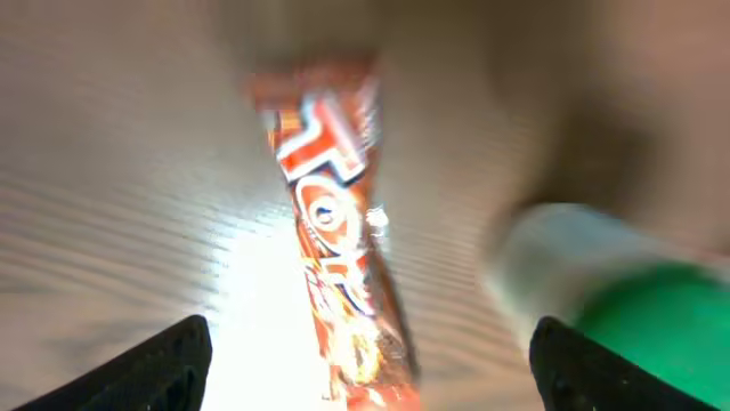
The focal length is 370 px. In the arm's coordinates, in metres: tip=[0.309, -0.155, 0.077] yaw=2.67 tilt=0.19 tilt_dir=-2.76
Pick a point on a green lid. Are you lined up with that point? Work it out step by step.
Green lid: pixel (657, 317)
Spot straight below the gripper: (341, 214)
Gap right in the image: about 0.096 m
Gap up in the image: about -0.008 m
Image right, in the arm's axes = (cos(yaw), sin(yaw)) = (cos(2.67), sin(2.67)) = (-0.891, 0.454)
Image up, in the arm's axes = (-sin(yaw), cos(yaw)) = (-0.454, -0.891)
Move = gap right * image right + gap up * image up = 0.096 * (-0.891, 0.454) + (-0.008) * (-0.454, -0.891) = (-0.082, 0.051) m
Goal = tip + move = (0.309, -0.155) + (-0.082, 0.051) = (0.227, -0.104) m
Length of the move = sqrt((-0.082)^2 + 0.051^2) = 0.097 m
Lined up (within 0.02 m)? 0.097 >= 0.02, so no
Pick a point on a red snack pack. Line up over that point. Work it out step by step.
Red snack pack: pixel (315, 101)
Spot straight below the gripper: (341, 214)
Gap right in the image: about -0.011 m
Gap up in the image: about 0.055 m
Image right, in the arm's axes = (cos(yaw), sin(yaw)) = (cos(2.67), sin(2.67)) = (-0.891, 0.454)
Image up, in the arm's axes = (-sin(yaw), cos(yaw)) = (-0.454, -0.891)
Move = gap right * image right + gap up * image up = -0.011 * (-0.891, 0.454) + 0.055 * (-0.454, -0.891) = (-0.015, -0.054) m
Goal = tip + move = (0.309, -0.155) + (-0.015, -0.054) = (0.294, -0.209) m
Length of the move = sqrt((-0.015)^2 + (-0.054)^2) = 0.056 m
Lined up before the move (within 0.02 m)? 0.056 >= 0.02, so no
